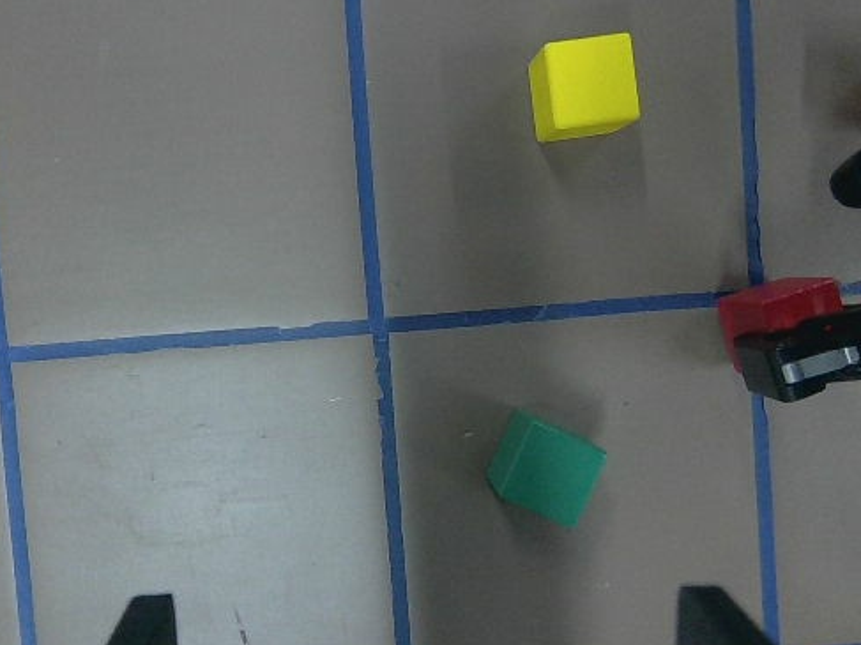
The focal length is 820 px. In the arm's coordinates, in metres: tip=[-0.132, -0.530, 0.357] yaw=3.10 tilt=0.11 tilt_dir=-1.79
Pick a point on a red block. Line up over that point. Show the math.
Red block: pixel (773, 306)
Going straight down, the gripper lands at: (370, 402)
Gap right in the image ~ 0.230 m
Gap up in the image ~ 0.056 m
Image right, in the arm's axes = (cos(yaw), sin(yaw)) = (cos(3.10), sin(3.10)) = (-0.999, 0.042)
Image up, in the arm's axes = (-sin(yaw), cos(yaw)) = (-0.042, -0.999)
Move = gap right * image right + gap up * image up = 0.230 * (-0.999, 0.042) + 0.056 * (-0.042, -0.999) = (-0.232, -0.046) m
New position = tip + move = (-0.132, -0.530) + (-0.232, -0.046) = (-0.364, -0.576) m
Distance to move = sqrt((-0.232)**2 + (-0.046)**2) = 0.237 m
Lined up before the move (within 0.02 m)? 0.237 >= 0.02, so no
